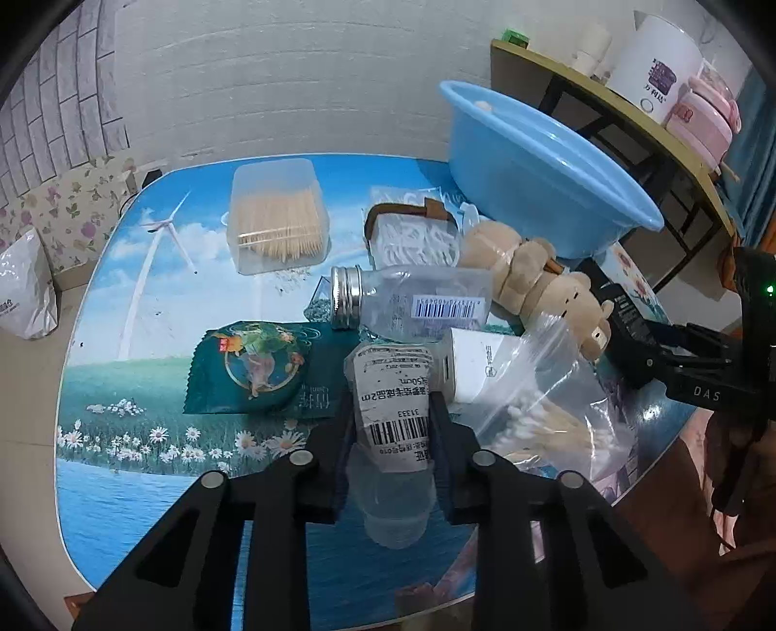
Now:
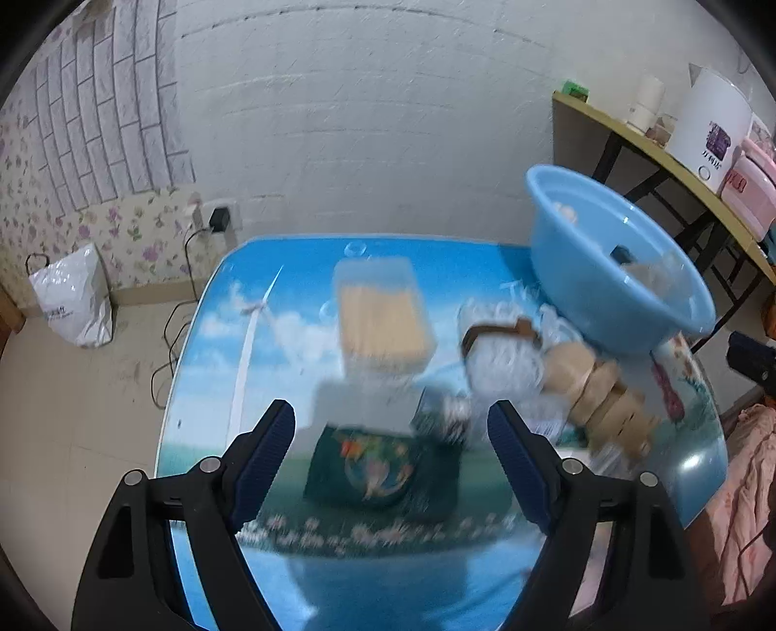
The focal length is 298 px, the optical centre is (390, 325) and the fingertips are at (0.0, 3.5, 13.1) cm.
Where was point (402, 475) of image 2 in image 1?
[291, 366]
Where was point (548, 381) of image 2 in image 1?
[467, 260]
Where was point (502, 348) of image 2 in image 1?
[408, 227]
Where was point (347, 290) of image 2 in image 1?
[243, 190]
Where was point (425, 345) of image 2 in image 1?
[320, 229]
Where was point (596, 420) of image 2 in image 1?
[532, 302]
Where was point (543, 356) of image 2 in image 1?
[460, 237]
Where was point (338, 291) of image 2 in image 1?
[234, 191]
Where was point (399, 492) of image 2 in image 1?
[289, 387]
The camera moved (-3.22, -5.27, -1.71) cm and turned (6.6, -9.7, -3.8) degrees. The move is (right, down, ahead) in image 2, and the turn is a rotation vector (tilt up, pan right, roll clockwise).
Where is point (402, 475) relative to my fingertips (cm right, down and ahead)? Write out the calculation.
Same point in image 1: (291, 366)
Lens distortion: too large to triangulate
Depth by eye ≈ 15.1 cm
Right of the camera ≈ 0.7 cm
Down from the camera ≈ 8.4 cm
Offset = (right, down, depth) − fingertips = (0.7, 8.4, 15.1) − (0.0, 3.5, 13.1) = (0.7, 4.9, 2.0) cm
Is that point where the fingertips would close? no
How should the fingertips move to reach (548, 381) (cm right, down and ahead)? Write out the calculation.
Same point in image 1: (467, 260)
Lens distortion: too large to triangulate
Depth by eye ≈ 18.0 cm
Right of the camera ≈ 10.7 cm
Down from the camera ≈ 3.8 cm
Offset = (right, down, depth) − fingertips = (10.7, 3.8, 18.0) − (0.0, 3.5, 13.1) = (10.7, 0.3, 4.9) cm
Is that point where the fingertips would close? no
